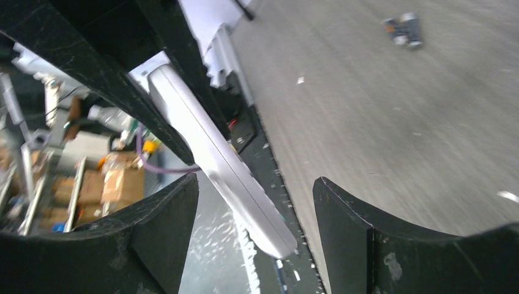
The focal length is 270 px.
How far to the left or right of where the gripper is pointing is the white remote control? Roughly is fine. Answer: Roughly 2 centimetres left.
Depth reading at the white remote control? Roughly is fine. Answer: I'd estimate 14 centimetres.
